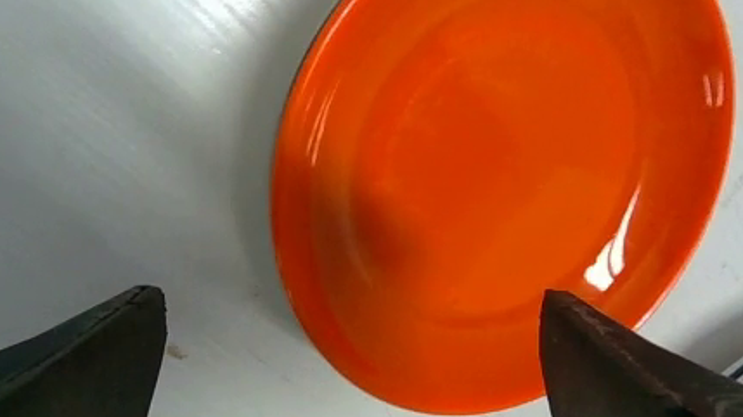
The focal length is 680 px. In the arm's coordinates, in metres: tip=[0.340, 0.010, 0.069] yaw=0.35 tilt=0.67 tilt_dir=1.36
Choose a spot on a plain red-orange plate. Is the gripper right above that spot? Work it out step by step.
Plain red-orange plate: pixel (508, 121)
Spot straight below the gripper: (308, 257)
Error right in the image ≈ 0.068 m
Error up in the image ≈ 0.027 m
Image right, in the arm's axes = (cos(yaw), sin(yaw)) = (cos(0.35), sin(0.35)) = (0.939, 0.343)
Image up, in the arm's axes = (-sin(yaw), cos(yaw)) = (-0.343, 0.939)
Move = error right × image right + error up × image up = 0.068 × (0.939, 0.343) + 0.027 × (-0.343, 0.939) = (0.055, 0.049) m
Goal = tip + move = (0.340, 0.010) + (0.055, 0.049) = (0.395, 0.059) m
Length of the move = √(0.055² + 0.049²) = 0.074 m
Lined up (within 0.02 m)? 0.074 ≥ 0.02, so no
